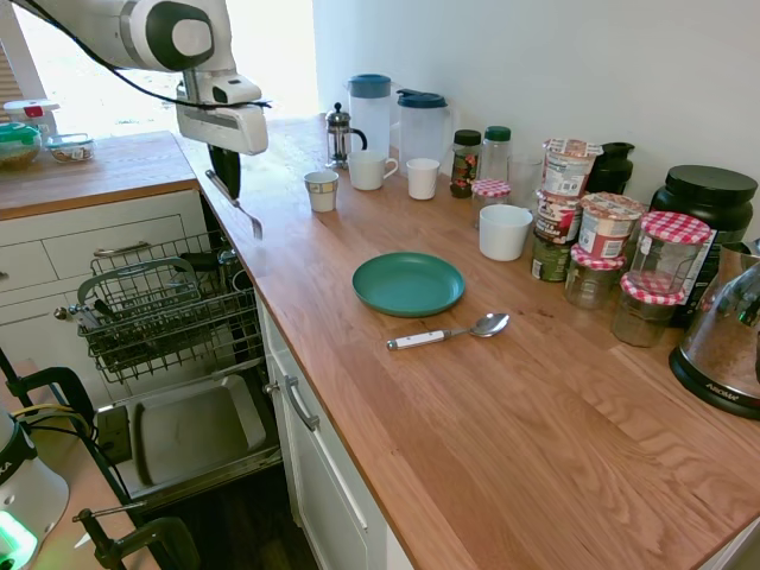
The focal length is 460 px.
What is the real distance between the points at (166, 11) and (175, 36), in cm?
2.9
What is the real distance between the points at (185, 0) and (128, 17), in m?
0.08
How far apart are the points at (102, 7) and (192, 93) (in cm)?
14.9
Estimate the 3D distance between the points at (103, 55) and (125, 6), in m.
0.09
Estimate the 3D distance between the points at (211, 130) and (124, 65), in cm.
15.2
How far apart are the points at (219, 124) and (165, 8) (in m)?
0.19
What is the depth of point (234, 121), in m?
0.74
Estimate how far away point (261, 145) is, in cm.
74.9
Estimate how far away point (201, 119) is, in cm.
78.6
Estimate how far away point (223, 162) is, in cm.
81.1
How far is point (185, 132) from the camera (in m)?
0.83
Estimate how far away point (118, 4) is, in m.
0.61
